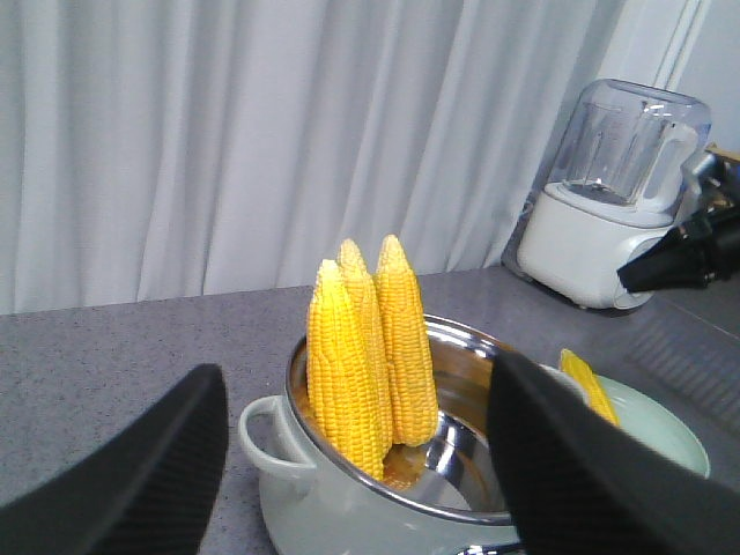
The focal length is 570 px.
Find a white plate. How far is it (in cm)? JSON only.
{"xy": [645, 419], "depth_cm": 69.0}
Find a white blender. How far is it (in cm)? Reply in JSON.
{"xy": [615, 193], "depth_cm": 97.2}
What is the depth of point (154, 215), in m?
0.67
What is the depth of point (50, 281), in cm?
64.8
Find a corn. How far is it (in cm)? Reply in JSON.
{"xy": [399, 295], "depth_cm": 49.2}
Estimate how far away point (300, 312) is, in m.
0.78
